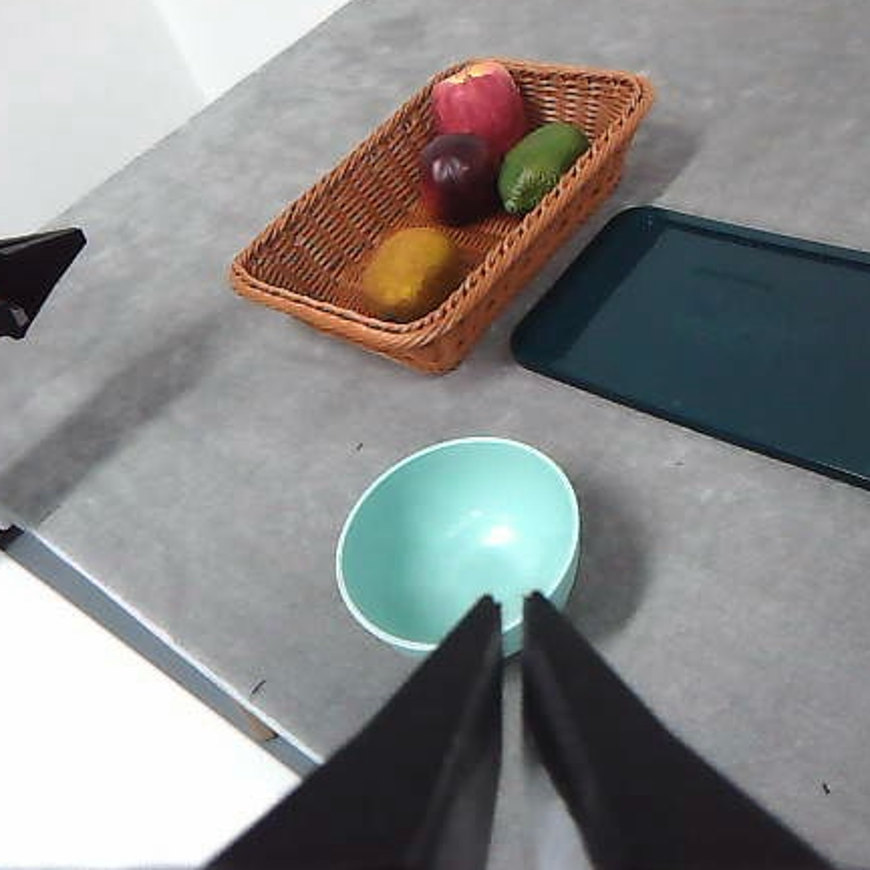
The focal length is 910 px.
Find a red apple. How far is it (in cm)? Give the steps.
Location: (476, 101)
Endpoints: (445, 132), (518, 95)
Size in pixels = sqrt((518 - 445)**2 + (132 - 95)**2) = 82 px
Physical size ~ 6.1 cm
Depth = focal length * physical size / size in pixels = 910 * 6.1 / 82 = 67.7 cm
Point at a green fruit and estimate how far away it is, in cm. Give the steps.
Location: (534, 166)
Endpoints: (502, 201), (570, 124)
Size in pixels = sqrt((570 - 502)**2 + (201 - 124)**2) = 103 px
Physical size ~ 7.3 cm
Depth = focal length * physical size / size in pixels = 910 * 7.3 / 103 = 64.5 cm
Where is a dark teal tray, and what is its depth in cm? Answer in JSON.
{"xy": [846, 363], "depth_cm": 50.7}
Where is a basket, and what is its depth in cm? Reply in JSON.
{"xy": [301, 268], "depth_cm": 65.1}
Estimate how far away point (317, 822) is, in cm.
7.2
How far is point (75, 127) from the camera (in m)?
1.469
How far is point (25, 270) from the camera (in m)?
0.546
